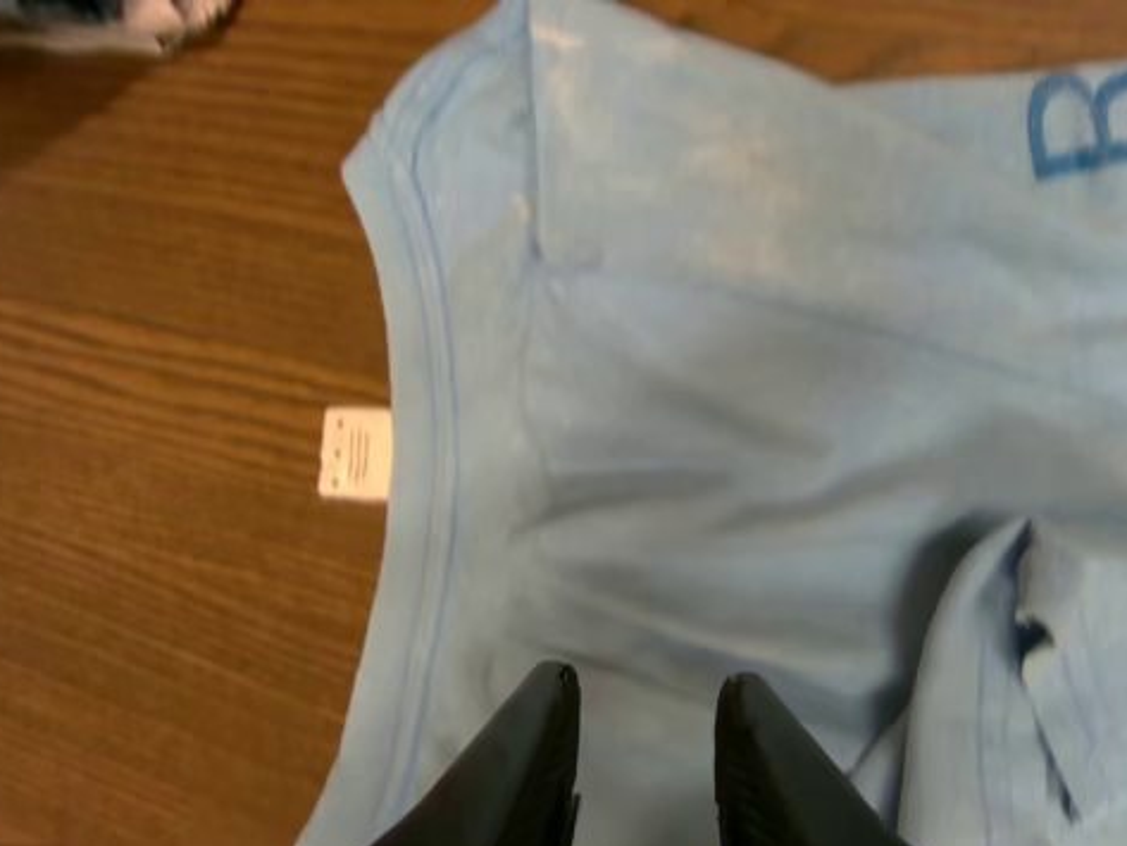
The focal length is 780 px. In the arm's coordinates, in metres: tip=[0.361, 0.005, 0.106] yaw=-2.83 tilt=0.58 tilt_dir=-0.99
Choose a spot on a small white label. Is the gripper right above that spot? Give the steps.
Small white label: pixel (353, 453)
Spot straight below the gripper: (722, 601)
Error right in the image ≈ -0.107 m
Error up in the image ≈ 0.039 m
Image right, in the arm's axes = (cos(yaw), sin(yaw)) = (cos(-2.83), sin(-2.83)) = (-0.952, -0.307)
Image up, in the arm's axes = (-sin(yaw), cos(yaw)) = (0.307, -0.952)
Move = error right × image right + error up × image up = -0.107 × (-0.952, -0.307) + 0.039 × (0.307, -0.952) = (0.114, -0.004) m
New position = tip + move = (0.361, 0.005) + (0.114, -0.004) = (0.475, 0.001) m
Distance to move = √(0.114² + (-0.004)²) = 0.114 m
Lined up (within 0.02 m)? 0.114 ≥ 0.02, so no
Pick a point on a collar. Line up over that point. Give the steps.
Collar: pixel (425, 358)
Spot straight below the gripper: (722, 601)
Error right in the image ≈ -0.084 m
Error up in the image ≈ 0.066 m
Image right, in the arm's axes = (cos(yaw), sin(yaw)) = (cos(-2.83), sin(-2.83)) = (-0.952, -0.307)
Image up, in the arm's axes = (-sin(yaw), cos(yaw)) = (0.307, -0.952)
Move = error right × image right + error up × image up = -0.084 × (-0.952, -0.307) + 0.066 × (0.307, -0.952) = (0.100, -0.037) m
New position = tip + move = (0.361, 0.005) + (0.100, -0.037) = (0.461, -0.032) m
Distance to move = √(0.100² + (-0.037)²) = 0.107 m
Lined up before the move (within 0.02 m)? 0.107 ≥ 0.02, so no
